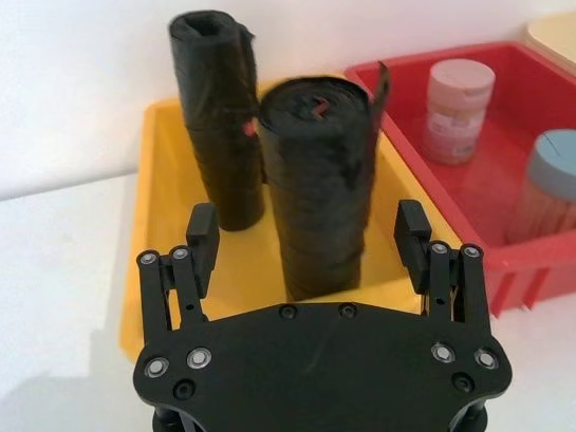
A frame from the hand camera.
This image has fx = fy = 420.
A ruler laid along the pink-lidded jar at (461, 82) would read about 9 centimetres.
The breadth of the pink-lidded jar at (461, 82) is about 5 centimetres.
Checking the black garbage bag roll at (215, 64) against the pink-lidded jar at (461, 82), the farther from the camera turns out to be the pink-lidded jar.
